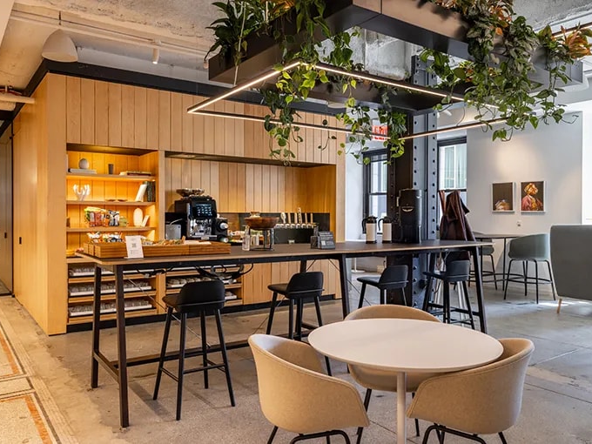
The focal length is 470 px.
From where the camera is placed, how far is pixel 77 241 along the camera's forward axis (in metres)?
5.84

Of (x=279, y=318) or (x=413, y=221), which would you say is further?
(x=279, y=318)

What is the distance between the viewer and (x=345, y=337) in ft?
7.40

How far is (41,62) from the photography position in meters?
5.57

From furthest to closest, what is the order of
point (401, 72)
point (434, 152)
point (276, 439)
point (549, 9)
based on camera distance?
point (434, 152)
point (401, 72)
point (549, 9)
point (276, 439)

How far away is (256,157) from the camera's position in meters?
6.85

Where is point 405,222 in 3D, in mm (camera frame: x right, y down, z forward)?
(1171, 5, 5037)

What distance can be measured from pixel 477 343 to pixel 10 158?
317 inches

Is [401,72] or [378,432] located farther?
[401,72]

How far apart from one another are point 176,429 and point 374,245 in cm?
250

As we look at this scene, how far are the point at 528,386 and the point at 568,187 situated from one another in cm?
569

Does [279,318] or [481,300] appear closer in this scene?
[481,300]

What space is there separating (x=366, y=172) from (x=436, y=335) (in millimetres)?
10597

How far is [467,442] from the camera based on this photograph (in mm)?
2839

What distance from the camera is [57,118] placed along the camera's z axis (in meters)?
5.25

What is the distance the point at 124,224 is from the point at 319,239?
10.3ft

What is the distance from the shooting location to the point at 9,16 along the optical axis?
3853 millimetres

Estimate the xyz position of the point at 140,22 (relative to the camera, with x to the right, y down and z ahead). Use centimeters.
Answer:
(-126, -162, 378)

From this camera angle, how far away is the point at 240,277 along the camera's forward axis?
6.70 meters

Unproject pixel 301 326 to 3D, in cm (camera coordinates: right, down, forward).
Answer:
(5, 92, 416)

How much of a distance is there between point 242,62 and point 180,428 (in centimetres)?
239

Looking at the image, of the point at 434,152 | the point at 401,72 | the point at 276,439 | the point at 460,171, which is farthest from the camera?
the point at 460,171

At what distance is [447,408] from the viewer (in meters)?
1.96
